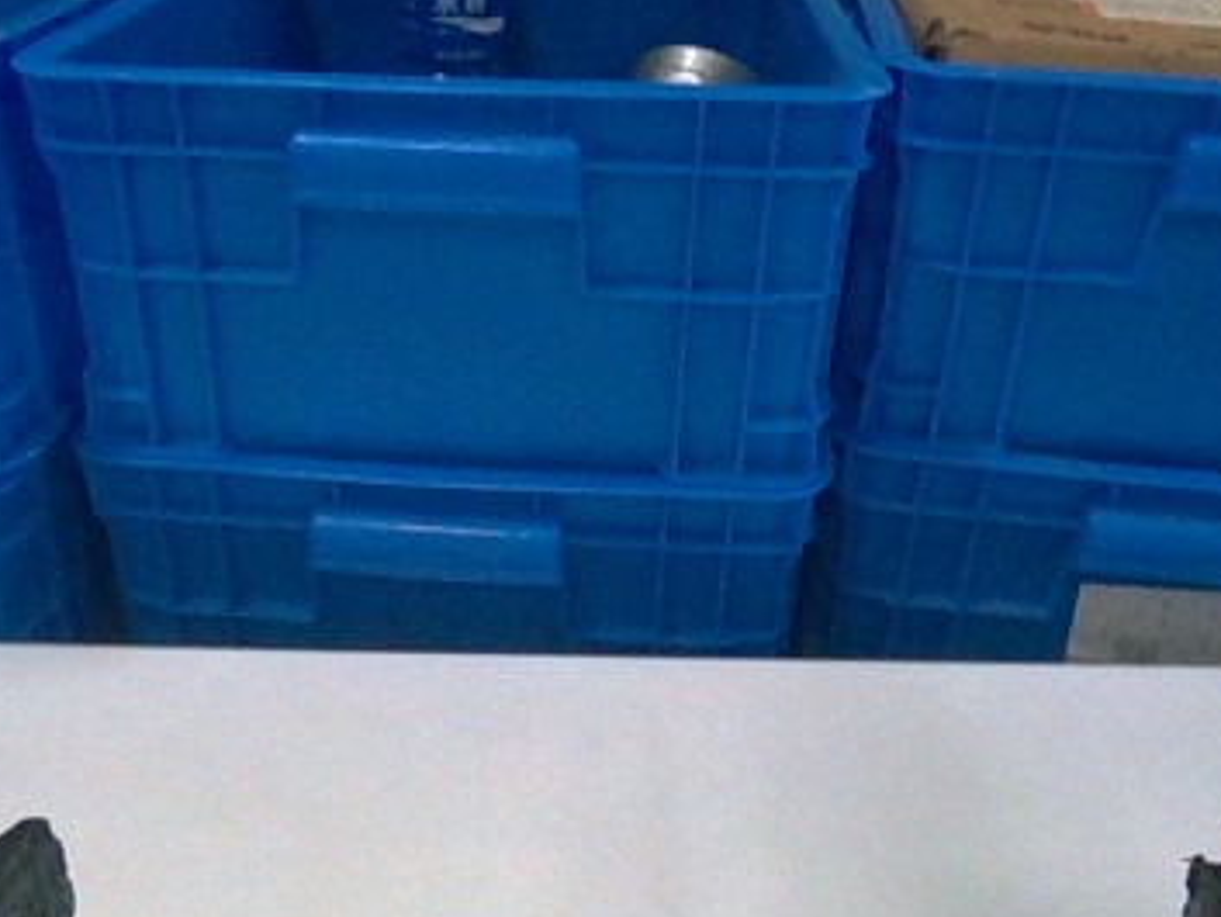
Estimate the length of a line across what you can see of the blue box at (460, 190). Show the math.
Real size ≈ 29.5 cm
Endpoints: (60, 179), (849, 201)
Size in the image = sqrt((849 - 60)^2 + (201 - 179)^2) = 789 px
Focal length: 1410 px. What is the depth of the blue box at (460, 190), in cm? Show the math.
Distance from the camera = focal length * real size / size in the image = 1410 * 29.5 / 789 = 52.7 cm
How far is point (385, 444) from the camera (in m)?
0.58
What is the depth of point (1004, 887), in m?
0.45
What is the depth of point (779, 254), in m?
0.53
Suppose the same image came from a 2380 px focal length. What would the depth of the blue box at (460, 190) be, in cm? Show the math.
Distance from the camera = focal length * real size / size in the image = 2380 * 29.5 / 789 = 89.0 cm
